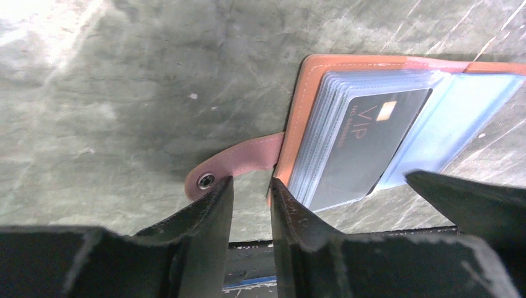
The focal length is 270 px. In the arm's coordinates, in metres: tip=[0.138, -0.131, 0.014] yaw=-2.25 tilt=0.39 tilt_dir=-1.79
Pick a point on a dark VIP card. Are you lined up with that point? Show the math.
Dark VIP card: at (380, 115)
Spot straight below the gripper: (247, 173)
Gap right in the picture: about 0.064 m
Gap up in the picture: about 0.038 m
Picture right, in the arm's axes = (cos(yaw), sin(yaw)) = (cos(-2.25), sin(-2.25)) = (-0.628, -0.778)
Picture up, in the arm's axes = (-sin(yaw), cos(yaw)) = (0.778, -0.628)
Move = gap right * picture right + gap up * picture up = 0.064 * (-0.628, -0.778) + 0.038 * (0.778, -0.628) = (-0.011, -0.074) m
Target = tip + move = (0.138, -0.131) + (-0.011, -0.074) = (0.127, -0.205) m
Distance to move = sqrt((-0.011)^2 + (-0.074)^2) = 0.075 m
Lined up (within 0.02 m)? 0.075 >= 0.02, so no
